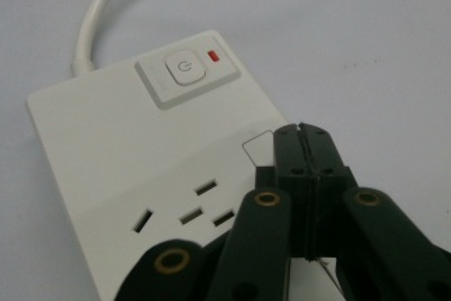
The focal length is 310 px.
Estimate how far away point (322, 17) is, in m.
0.198
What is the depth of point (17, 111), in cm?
14.1
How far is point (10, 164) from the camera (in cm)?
12.9
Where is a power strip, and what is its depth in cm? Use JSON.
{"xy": [154, 126], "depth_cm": 11.8}
